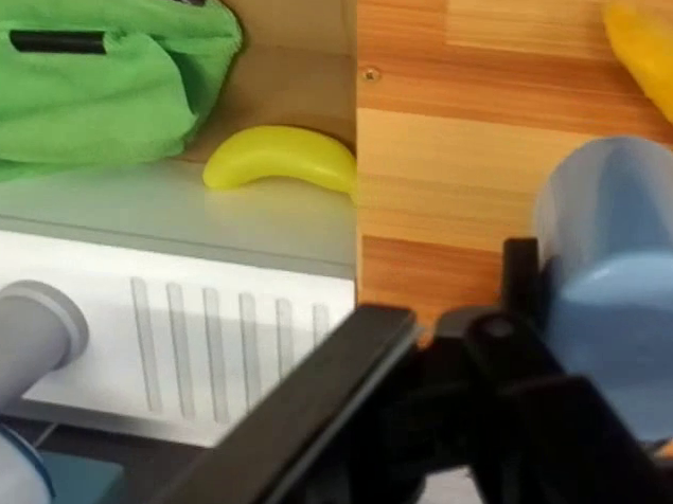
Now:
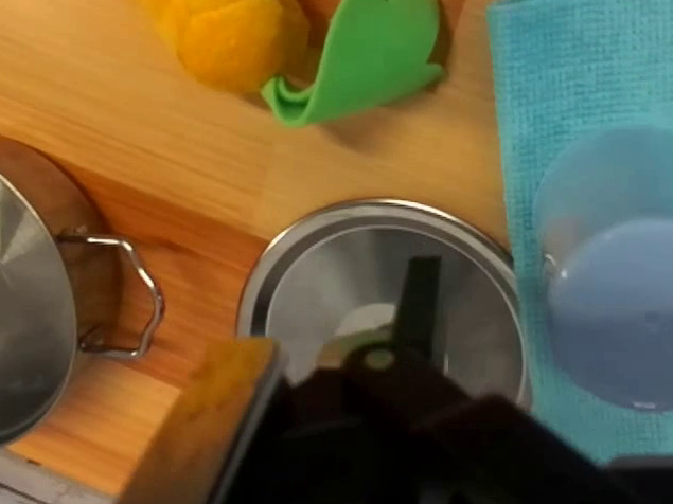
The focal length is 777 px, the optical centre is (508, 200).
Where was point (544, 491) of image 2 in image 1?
on the gripper
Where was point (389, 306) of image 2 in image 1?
out of view
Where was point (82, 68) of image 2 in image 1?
hidden
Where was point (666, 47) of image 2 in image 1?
out of view
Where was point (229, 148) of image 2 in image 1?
out of view
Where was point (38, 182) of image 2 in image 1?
hidden
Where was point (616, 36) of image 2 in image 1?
out of view
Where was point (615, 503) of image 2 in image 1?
on the gripper
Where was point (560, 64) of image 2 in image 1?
out of view
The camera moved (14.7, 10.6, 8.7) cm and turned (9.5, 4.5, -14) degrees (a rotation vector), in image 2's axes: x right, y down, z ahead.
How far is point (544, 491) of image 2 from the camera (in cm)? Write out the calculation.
In image 1: it moves with the camera, so can't triangulate
Depth: about 8.2 cm
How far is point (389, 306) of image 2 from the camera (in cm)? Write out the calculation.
In image 1: out of view, so can't triangulate
Depth: about 23.4 cm
